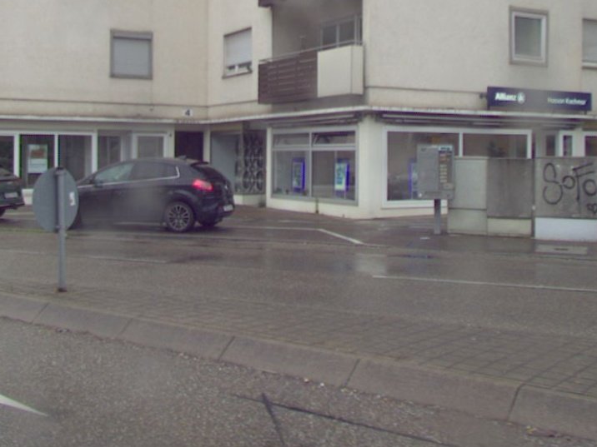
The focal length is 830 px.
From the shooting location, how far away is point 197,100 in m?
27.5

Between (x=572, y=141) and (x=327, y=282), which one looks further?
(x=572, y=141)

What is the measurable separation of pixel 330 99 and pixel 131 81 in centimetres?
826

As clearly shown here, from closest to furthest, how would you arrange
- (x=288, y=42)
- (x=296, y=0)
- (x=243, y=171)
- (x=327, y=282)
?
(x=327, y=282)
(x=296, y=0)
(x=288, y=42)
(x=243, y=171)

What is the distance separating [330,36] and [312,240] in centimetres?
1088

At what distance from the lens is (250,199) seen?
25.9m

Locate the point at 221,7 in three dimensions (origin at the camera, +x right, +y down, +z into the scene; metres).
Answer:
(-2.52, -6.84, 26.55)

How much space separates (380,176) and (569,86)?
272 inches

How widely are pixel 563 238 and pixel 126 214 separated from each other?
27.4 feet

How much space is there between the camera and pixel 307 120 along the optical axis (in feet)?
73.0

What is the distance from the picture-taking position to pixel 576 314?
15.6 meters

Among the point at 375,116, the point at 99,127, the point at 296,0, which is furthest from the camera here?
the point at 99,127

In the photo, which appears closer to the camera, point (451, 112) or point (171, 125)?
point (451, 112)

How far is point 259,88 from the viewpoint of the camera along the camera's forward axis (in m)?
24.6

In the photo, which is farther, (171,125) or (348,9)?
(171,125)

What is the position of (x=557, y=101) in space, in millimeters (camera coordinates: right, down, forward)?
(6897, -3216, 22780)

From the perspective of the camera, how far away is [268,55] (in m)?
24.0

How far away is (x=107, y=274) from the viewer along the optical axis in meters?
10.4

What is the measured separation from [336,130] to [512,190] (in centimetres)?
624

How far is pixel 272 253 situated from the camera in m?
13.9

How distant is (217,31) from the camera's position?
26.9m

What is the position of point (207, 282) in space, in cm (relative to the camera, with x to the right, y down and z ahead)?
(-111, 68, 1000)

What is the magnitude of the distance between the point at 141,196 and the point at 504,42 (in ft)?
36.2
